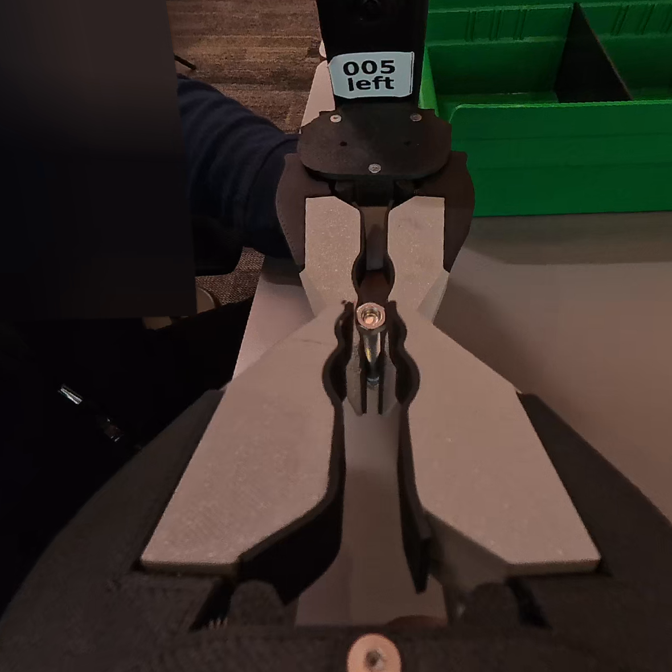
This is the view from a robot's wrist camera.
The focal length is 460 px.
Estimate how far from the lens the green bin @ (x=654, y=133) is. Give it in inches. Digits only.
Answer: 11.7
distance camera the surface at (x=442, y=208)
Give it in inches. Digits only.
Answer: 8.0
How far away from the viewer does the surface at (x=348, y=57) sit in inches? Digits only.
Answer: 8.3
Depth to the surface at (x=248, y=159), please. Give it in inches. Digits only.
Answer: 13.0
